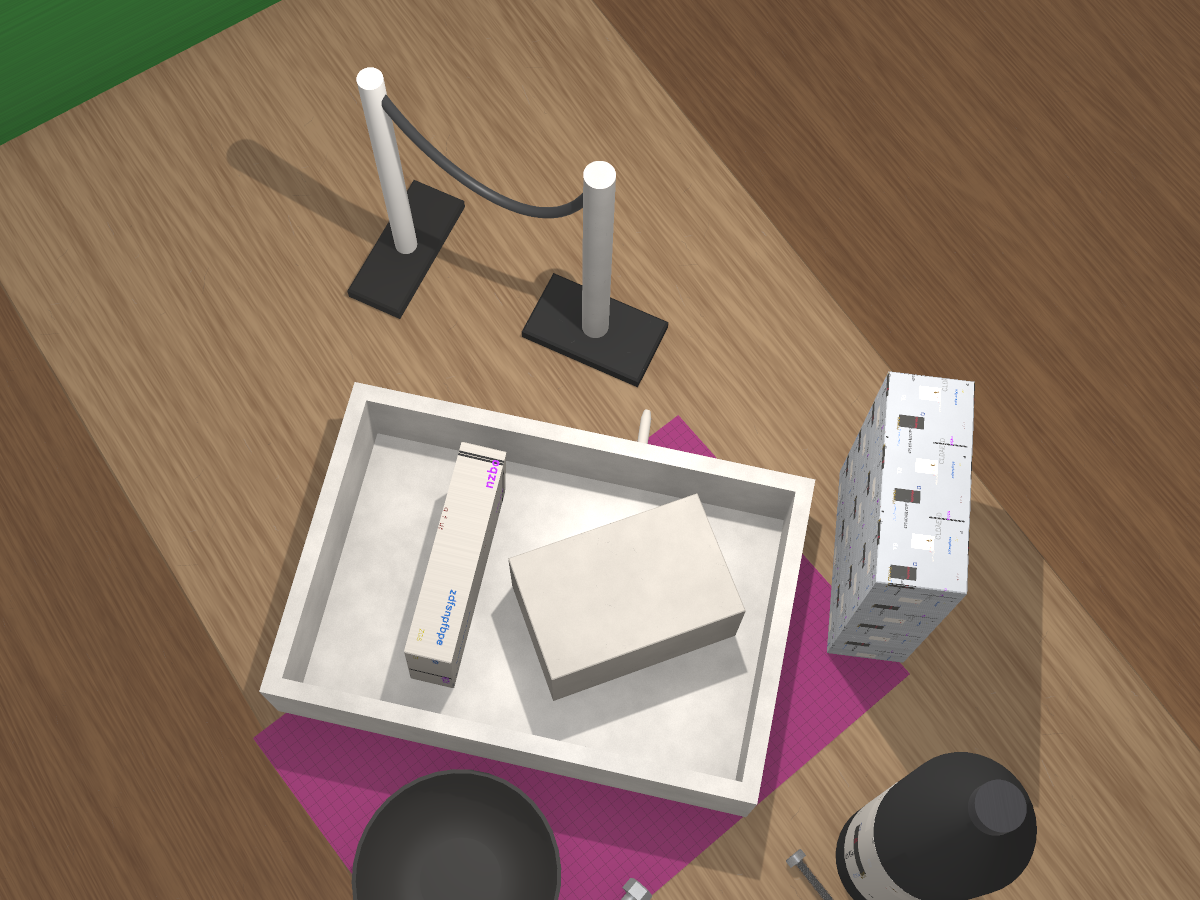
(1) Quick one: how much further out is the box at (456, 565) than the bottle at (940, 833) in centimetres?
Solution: 22.7 centimetres
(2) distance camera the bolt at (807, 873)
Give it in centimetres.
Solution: 112.4 centimetres
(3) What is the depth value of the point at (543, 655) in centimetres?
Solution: 110.7 centimetres
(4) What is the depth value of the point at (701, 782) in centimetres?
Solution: 108.3 centimetres
